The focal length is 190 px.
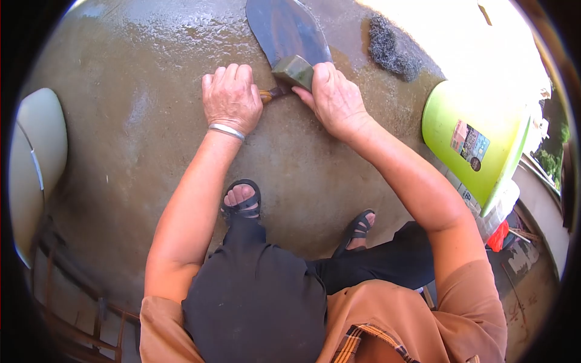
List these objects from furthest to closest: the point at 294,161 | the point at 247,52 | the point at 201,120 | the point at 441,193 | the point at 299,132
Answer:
the point at 294,161
the point at 299,132
the point at 201,120
the point at 247,52
the point at 441,193

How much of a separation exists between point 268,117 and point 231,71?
0.12m

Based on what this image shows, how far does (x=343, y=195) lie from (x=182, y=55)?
0.51 meters

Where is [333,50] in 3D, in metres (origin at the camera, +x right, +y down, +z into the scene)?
(0.076, -0.252, 0.273)

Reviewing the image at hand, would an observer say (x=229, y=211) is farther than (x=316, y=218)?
No

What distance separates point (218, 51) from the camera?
0.755ft

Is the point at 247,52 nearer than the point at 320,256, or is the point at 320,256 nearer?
the point at 247,52

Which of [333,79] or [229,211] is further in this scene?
[229,211]

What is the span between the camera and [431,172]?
21.4 cm

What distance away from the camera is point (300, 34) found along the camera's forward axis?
24.0 cm

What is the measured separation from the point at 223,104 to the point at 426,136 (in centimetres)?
52.5

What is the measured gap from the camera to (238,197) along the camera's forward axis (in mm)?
394

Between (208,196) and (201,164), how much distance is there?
0.05 meters

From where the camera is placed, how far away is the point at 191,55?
0.22m

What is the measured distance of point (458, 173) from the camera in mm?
332

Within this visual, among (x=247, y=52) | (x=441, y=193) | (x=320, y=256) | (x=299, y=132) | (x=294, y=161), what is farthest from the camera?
(x=320, y=256)

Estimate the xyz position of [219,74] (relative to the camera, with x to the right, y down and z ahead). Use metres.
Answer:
(-0.109, -0.166, 0.228)

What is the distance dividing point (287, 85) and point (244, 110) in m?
0.10

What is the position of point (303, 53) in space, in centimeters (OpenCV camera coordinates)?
(2.0, -22.7, 26.3)

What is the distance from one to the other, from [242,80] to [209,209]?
0.19m

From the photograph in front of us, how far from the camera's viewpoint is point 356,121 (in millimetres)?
252

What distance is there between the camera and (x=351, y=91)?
243 millimetres

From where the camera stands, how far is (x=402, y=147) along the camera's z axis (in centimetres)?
22.9
